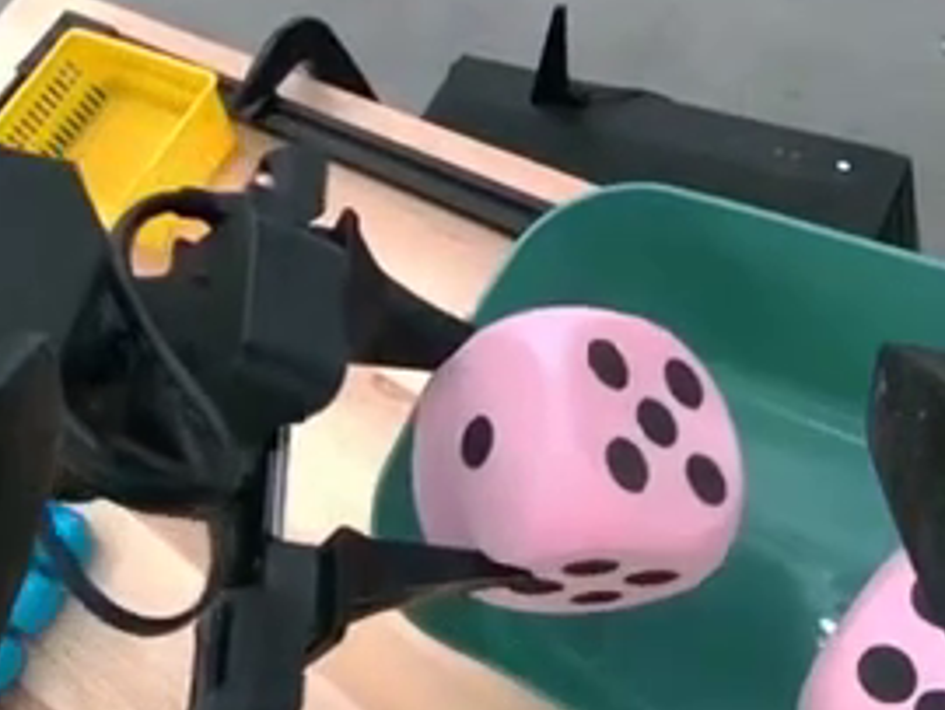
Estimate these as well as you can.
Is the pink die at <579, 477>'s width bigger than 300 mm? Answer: Nope
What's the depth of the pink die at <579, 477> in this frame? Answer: Approx. 338 mm
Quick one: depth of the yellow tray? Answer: Approx. 783 mm
